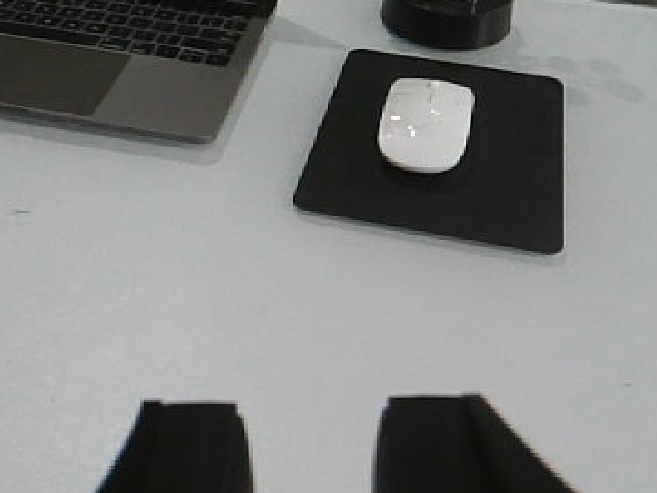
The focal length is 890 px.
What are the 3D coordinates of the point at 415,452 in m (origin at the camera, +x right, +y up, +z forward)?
(0.010, -0.023, 0.103)

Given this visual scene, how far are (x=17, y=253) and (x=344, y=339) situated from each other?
0.190 m

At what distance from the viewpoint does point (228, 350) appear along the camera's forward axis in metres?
0.455

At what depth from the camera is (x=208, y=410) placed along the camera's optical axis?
4.31 inches

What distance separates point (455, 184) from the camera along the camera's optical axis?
1.879ft

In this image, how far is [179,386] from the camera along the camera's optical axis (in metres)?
0.436

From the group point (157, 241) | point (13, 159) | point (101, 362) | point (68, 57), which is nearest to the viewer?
point (101, 362)

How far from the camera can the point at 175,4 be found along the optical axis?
71.6cm

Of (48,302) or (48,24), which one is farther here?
(48,24)

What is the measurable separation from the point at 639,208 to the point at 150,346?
0.318 m

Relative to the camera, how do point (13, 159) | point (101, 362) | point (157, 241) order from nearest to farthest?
1. point (101, 362)
2. point (157, 241)
3. point (13, 159)

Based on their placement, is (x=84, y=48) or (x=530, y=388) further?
(x=84, y=48)

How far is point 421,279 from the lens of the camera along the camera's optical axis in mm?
508

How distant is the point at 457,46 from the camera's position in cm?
70.9

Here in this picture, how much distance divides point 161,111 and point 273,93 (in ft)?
0.292

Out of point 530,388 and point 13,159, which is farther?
point 13,159

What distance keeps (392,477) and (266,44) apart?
63.0 centimetres

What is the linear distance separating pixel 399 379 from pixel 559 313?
0.344ft

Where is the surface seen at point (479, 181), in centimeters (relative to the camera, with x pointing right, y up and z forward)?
(9.7, 4.2, 57.8)

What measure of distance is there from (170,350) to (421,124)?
23.4 centimetres

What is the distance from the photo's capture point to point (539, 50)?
0.722 meters

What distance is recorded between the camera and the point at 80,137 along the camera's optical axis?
0.584 metres

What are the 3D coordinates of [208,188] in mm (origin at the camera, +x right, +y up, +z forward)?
(-75, 36, 554)
